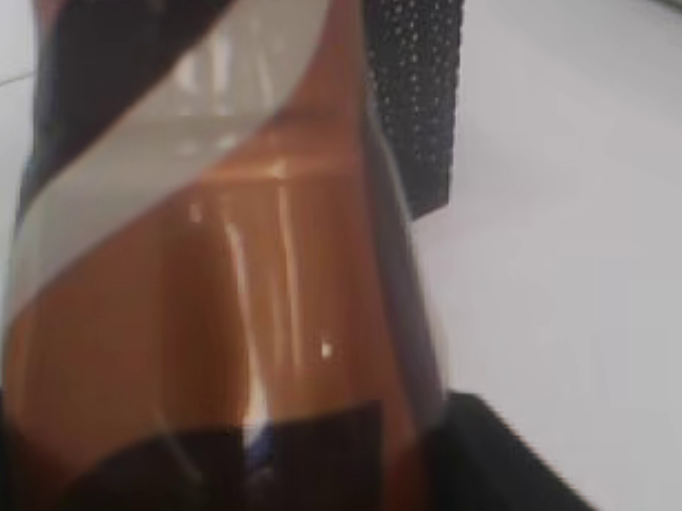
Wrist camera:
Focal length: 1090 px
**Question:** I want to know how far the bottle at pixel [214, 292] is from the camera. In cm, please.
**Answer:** 9.4

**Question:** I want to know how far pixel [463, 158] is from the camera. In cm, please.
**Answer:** 31.4

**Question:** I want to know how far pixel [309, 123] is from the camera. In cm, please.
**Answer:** 9.8

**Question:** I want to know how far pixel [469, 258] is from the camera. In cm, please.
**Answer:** 28.0

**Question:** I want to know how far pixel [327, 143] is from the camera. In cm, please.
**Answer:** 10.0

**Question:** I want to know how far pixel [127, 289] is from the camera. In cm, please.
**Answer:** 9.5

